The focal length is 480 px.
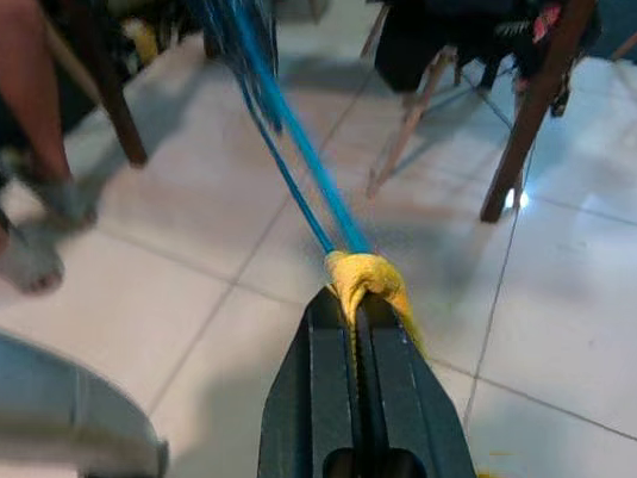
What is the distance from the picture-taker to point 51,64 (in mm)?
919

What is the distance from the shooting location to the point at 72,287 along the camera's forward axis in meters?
1.022

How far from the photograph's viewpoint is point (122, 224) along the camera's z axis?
44.77 inches

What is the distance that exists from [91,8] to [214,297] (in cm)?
64.6

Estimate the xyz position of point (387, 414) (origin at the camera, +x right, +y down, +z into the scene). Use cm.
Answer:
(1.0, 2.6, 7.1)

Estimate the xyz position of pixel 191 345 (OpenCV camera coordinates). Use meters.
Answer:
(-0.256, 0.212, 0.946)

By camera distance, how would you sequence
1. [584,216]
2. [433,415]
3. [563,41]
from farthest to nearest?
[584,216], [563,41], [433,415]

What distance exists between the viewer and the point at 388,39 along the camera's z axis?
0.980m

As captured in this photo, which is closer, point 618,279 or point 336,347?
point 336,347

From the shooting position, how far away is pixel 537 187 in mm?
1205

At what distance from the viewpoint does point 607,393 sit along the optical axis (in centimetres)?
88.0

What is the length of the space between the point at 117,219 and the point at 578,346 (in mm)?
1043

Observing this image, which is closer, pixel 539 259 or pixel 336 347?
pixel 336 347

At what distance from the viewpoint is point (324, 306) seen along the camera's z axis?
9.1 cm

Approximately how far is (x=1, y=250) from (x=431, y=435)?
1.124m

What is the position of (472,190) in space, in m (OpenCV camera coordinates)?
(0.381, -0.122, 1.206)

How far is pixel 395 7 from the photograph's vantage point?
3.178ft

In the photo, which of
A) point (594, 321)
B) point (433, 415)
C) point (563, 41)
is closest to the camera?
point (433, 415)

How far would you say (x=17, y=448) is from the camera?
0.365 metres

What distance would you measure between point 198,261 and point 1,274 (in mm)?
421

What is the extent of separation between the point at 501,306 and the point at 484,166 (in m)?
0.425

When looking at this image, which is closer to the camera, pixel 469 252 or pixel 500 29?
pixel 500 29

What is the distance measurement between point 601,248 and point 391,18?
2.238ft
